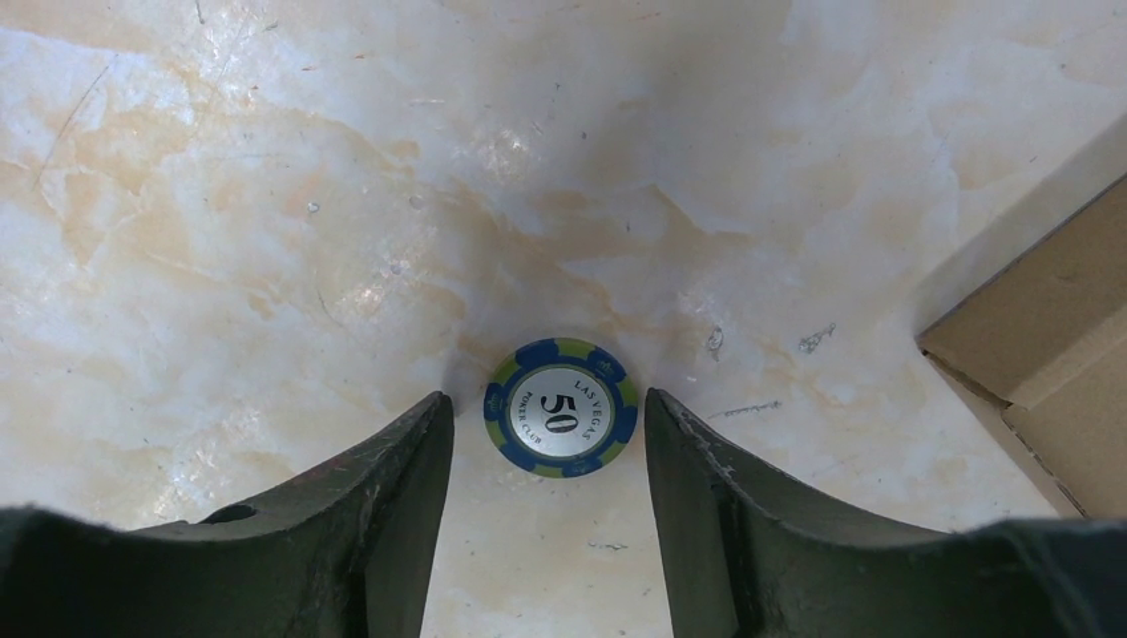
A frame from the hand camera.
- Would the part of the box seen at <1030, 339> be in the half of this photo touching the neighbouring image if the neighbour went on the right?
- Yes.
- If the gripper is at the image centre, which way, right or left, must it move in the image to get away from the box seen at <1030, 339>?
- Left.
